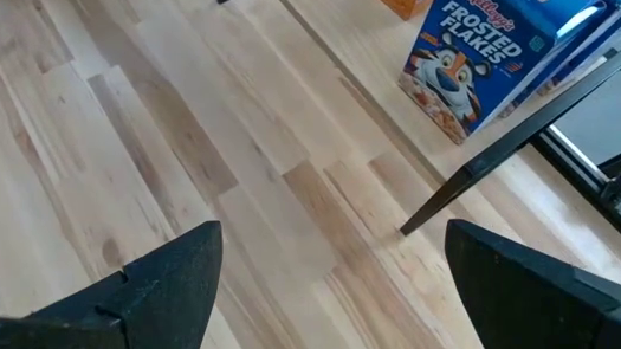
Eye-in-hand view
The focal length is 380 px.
> Is pixel (x=246, y=252) nearer the camera than pixel (x=1, y=63) is? Yes or no?
Yes.
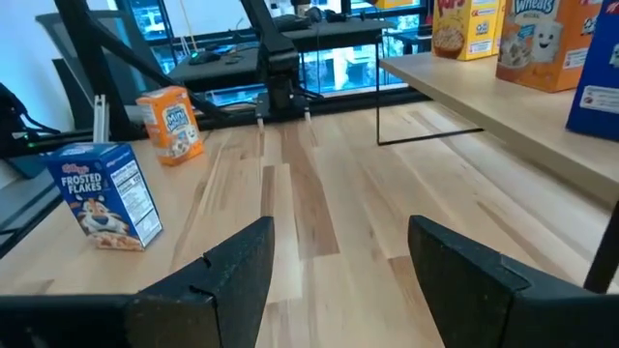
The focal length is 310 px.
> Is pixel (x=44, y=135) nearer the camera than pixel (x=594, y=248) is? Yes or no?
No.
